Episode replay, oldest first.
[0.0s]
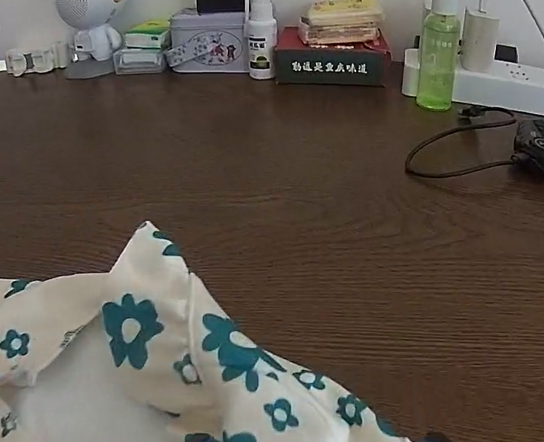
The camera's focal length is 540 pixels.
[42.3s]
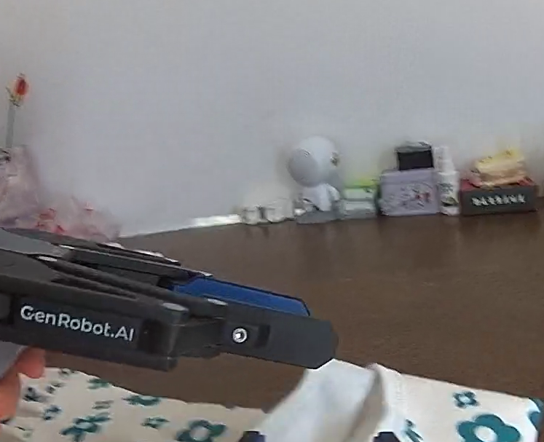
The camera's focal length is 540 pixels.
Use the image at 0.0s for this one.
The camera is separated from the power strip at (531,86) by 453 millimetres.
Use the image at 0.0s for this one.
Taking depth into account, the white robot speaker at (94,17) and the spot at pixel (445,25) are 372 millimetres apart.
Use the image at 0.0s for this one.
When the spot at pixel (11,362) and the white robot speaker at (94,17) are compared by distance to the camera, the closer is the spot at pixel (11,362).
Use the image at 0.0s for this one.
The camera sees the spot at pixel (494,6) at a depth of 519 millimetres.
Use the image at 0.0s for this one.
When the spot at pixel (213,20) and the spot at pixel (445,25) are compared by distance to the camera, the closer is the spot at pixel (445,25).
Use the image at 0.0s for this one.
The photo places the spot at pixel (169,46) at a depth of 576 millimetres.
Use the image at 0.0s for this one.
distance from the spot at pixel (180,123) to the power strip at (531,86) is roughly 315 millimetres
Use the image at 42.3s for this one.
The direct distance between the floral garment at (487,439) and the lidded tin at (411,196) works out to 583 millimetres.
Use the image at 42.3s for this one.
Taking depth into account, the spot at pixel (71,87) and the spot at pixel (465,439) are 1034 millimetres apart.
